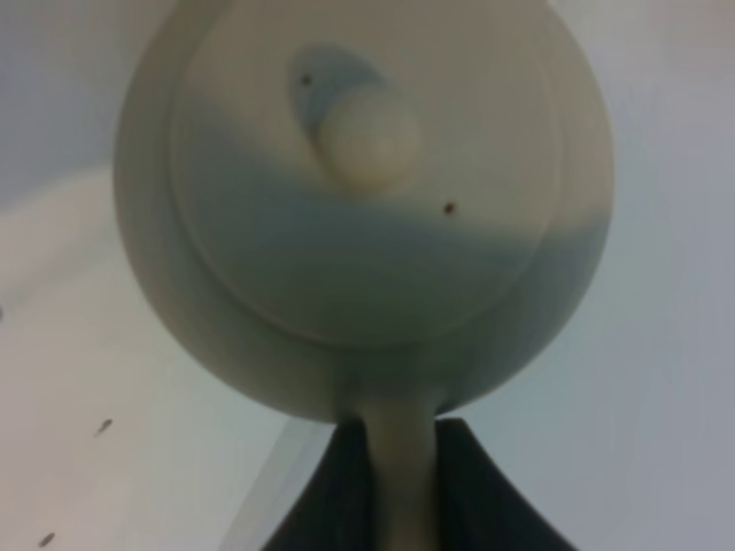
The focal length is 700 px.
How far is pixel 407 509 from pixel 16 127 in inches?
6.17

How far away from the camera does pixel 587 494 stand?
502 mm

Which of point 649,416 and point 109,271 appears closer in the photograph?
point 109,271

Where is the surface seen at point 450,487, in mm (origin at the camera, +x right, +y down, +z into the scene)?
(11, 28, 94)

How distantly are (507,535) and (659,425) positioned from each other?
0.43 metres

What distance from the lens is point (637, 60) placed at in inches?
14.81

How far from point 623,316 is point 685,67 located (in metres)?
0.15

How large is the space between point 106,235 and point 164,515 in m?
0.25

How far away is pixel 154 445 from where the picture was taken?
0.37m

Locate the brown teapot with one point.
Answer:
(368, 230)

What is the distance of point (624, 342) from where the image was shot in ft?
1.47

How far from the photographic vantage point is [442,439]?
0.11 m

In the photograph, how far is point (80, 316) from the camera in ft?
0.85

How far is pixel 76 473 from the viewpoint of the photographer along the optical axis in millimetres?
322

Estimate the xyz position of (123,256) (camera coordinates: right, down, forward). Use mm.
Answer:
(-91, -8, 261)

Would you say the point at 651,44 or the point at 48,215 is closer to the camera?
the point at 48,215

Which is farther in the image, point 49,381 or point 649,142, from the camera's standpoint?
point 649,142

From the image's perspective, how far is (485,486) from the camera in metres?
0.09
